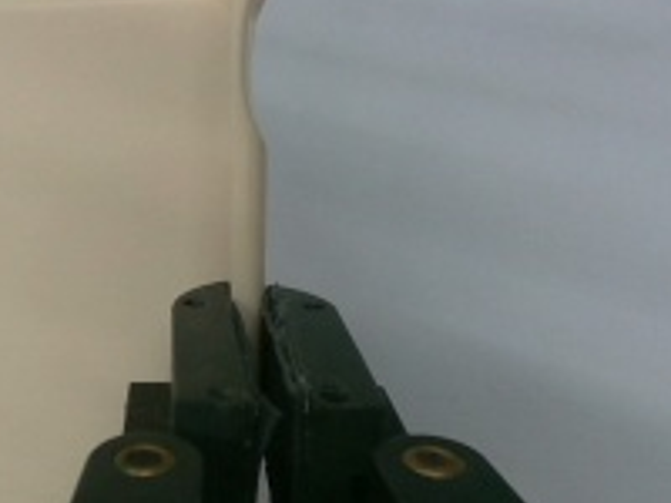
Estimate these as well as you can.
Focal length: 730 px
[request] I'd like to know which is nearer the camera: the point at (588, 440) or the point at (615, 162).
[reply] the point at (588, 440)
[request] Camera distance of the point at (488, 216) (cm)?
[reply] approximately 19.7 centimetres
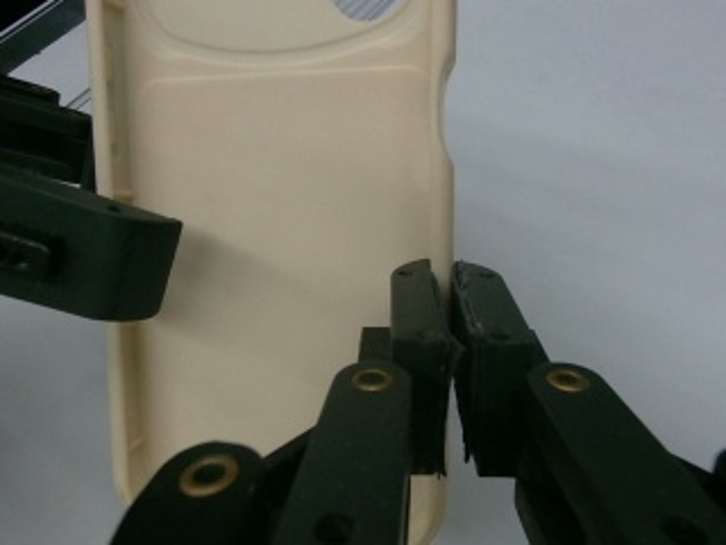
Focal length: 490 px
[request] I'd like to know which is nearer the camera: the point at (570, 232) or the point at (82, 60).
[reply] the point at (570, 232)
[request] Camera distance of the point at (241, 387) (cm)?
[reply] approximately 10.2 centimetres
